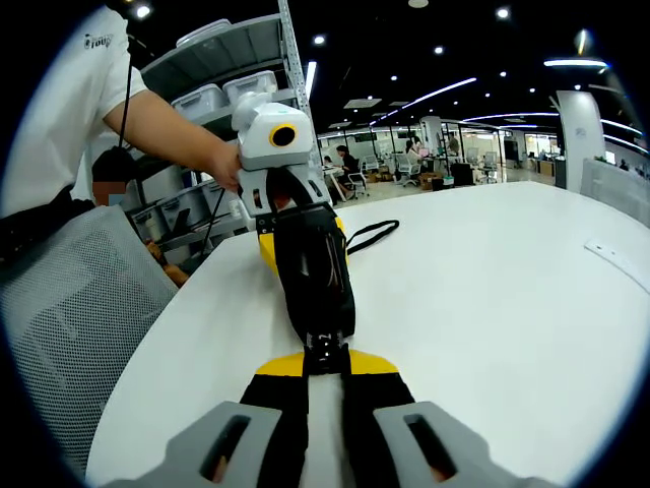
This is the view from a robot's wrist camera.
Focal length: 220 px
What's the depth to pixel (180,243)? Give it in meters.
0.929 meters
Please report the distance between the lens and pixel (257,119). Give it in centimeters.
17.0 centimeters
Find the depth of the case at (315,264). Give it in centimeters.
12.5 centimeters
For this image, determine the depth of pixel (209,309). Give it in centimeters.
20.4 centimeters
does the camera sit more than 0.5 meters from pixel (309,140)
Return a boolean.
False
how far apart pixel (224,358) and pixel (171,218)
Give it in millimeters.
1366 millimeters
